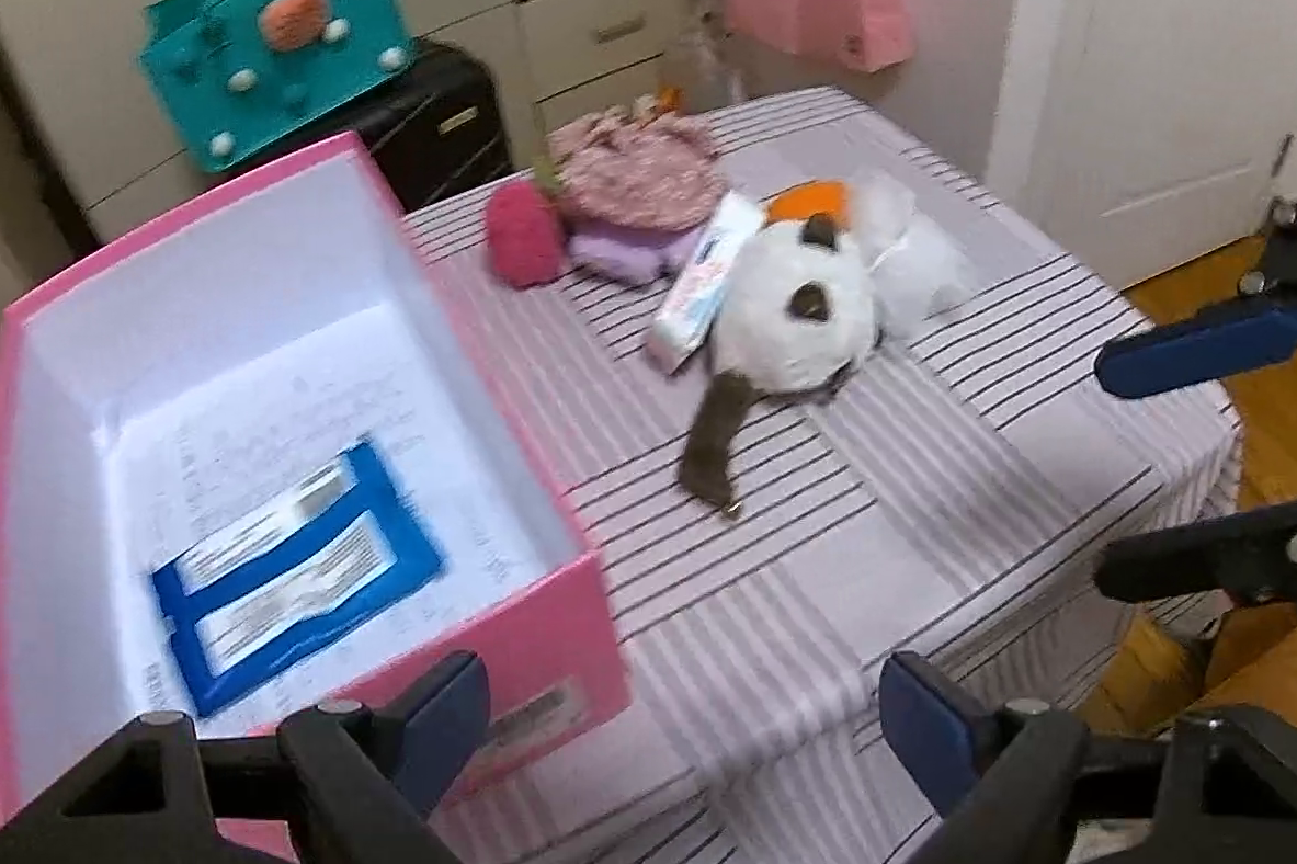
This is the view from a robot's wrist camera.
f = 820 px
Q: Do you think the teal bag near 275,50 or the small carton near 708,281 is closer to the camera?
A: the small carton
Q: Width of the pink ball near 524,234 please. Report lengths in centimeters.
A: about 4.3 cm
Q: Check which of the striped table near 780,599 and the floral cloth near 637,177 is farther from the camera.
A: the floral cloth
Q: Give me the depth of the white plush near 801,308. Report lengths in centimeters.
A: about 33.2 cm
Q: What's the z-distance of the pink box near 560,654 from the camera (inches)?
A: about 9.0 in
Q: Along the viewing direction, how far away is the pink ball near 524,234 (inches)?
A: about 16.1 in
